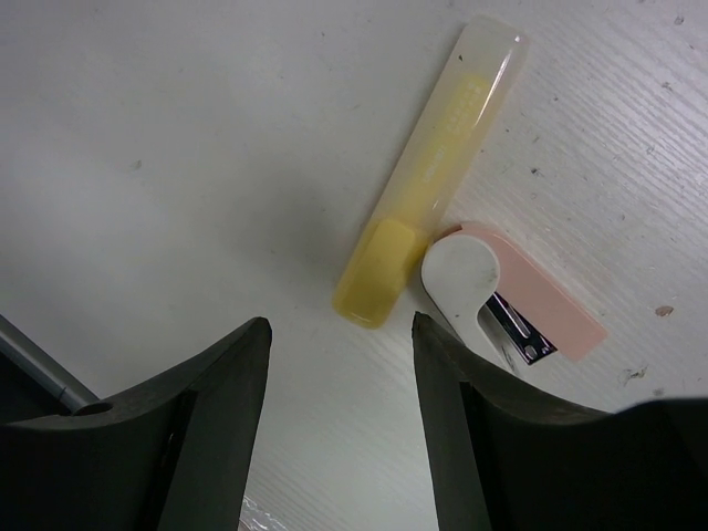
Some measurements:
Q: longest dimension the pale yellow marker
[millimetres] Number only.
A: 116
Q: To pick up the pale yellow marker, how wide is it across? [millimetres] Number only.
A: 23
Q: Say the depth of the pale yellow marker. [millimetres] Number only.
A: 145
